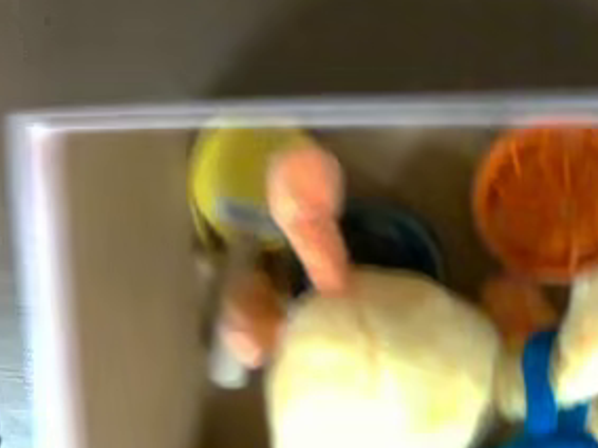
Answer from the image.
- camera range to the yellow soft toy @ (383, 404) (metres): 0.175
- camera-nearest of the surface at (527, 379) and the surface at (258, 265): surface at (527, 379)
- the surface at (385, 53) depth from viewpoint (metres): 0.241
